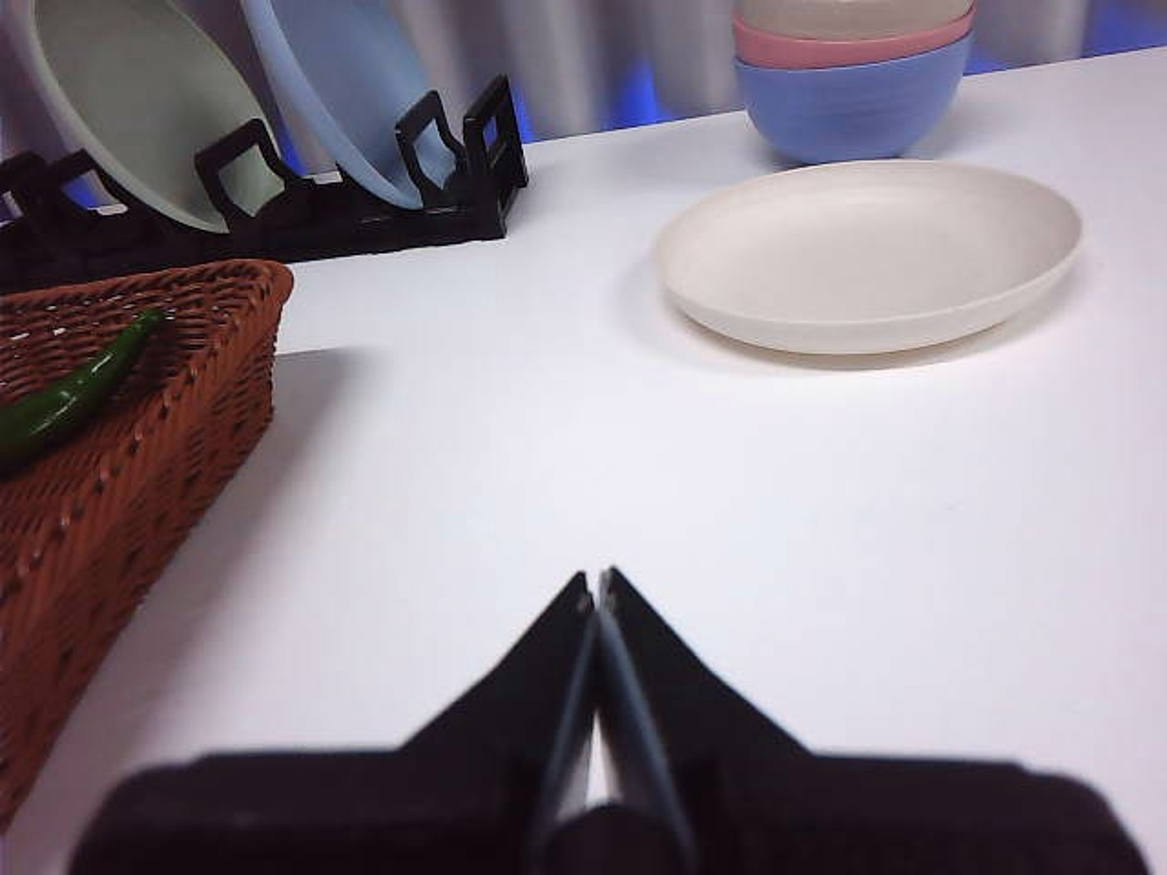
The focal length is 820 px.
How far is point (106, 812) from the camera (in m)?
0.054
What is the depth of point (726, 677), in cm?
23.8
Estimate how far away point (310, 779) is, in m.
0.056
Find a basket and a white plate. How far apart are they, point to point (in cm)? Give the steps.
Basket: at (95, 518), depth: about 24.5 cm
White plate: at (861, 256), depth: about 43.8 cm
Offset in the image plane: about 31.2 cm
Depth offset = 43.8 - 24.5 = 19.3 cm
Total distance = sqrt(offset in the image plane^2 + depth offset^2) = sqrt(31.2^2 + 19.3^2) = 36.7 cm
